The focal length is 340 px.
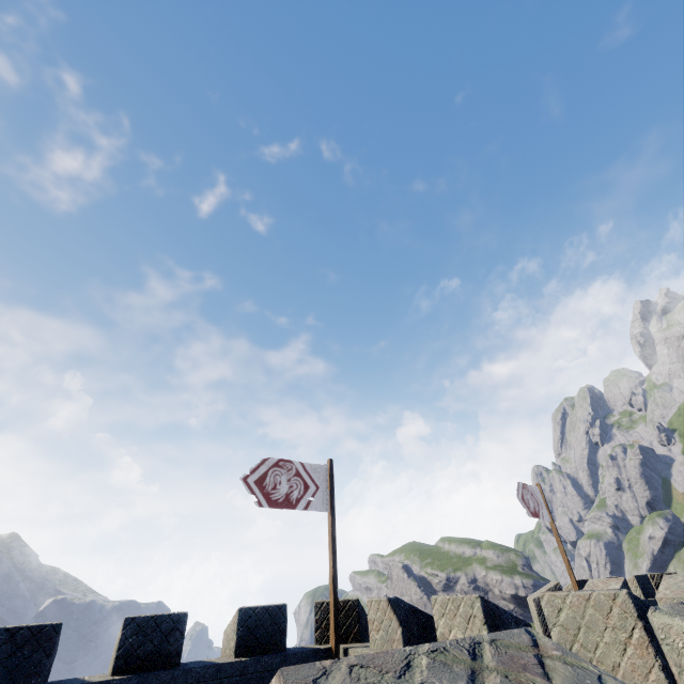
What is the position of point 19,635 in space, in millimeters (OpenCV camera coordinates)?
(-6448, 5871, 6844)

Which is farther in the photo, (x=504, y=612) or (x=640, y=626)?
(x=504, y=612)

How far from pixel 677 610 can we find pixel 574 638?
3.83m

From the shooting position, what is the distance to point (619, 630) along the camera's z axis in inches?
176

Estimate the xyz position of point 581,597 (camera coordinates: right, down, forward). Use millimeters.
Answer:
(3434, 3663, 4895)

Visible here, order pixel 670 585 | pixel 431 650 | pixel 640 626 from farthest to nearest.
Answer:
pixel 670 585 → pixel 640 626 → pixel 431 650

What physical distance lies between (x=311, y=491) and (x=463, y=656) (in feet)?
32.6

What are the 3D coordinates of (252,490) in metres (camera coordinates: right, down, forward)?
(-2.52, 4.18, 9.65)

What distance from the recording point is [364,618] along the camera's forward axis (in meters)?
9.98

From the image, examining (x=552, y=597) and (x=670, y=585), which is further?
(x=670, y=585)

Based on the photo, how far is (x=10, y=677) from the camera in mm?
6523

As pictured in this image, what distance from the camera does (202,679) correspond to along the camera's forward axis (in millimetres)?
7574

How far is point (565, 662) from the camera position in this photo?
1.42 metres

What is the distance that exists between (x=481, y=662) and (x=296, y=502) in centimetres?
967

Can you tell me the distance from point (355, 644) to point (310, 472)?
4471mm

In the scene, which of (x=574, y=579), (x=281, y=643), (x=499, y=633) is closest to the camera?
(x=499, y=633)

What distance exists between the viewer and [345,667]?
1.18m

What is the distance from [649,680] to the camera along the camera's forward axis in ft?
13.5

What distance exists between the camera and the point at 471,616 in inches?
247

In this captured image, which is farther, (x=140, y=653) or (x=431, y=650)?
(x=140, y=653)

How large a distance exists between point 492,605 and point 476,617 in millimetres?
366

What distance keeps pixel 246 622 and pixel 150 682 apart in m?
2.20

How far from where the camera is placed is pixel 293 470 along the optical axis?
10602mm
